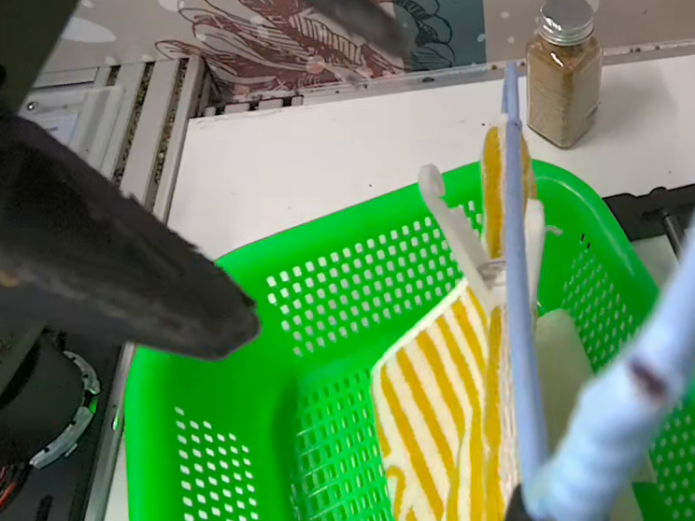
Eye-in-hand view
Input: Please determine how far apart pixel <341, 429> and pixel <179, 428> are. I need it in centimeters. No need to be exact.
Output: 10 centimeters
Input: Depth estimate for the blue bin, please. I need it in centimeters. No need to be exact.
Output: I'd need a view that shows the blue bin, and this one doesn't.
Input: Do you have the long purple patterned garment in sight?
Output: no
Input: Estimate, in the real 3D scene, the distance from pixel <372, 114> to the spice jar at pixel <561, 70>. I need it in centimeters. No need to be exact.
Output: 19 centimeters
